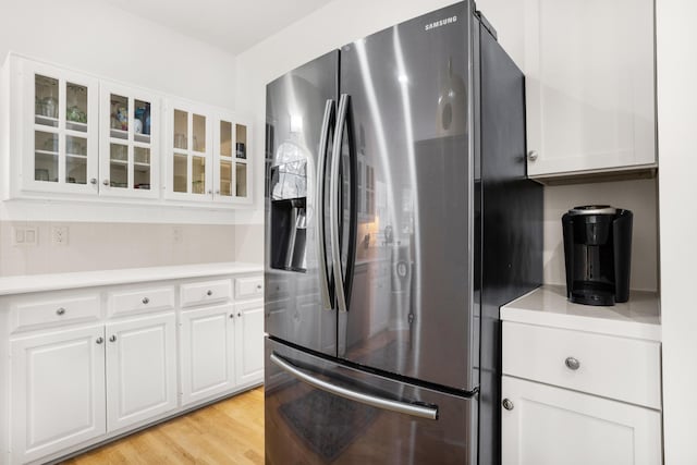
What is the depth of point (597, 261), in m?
1.304
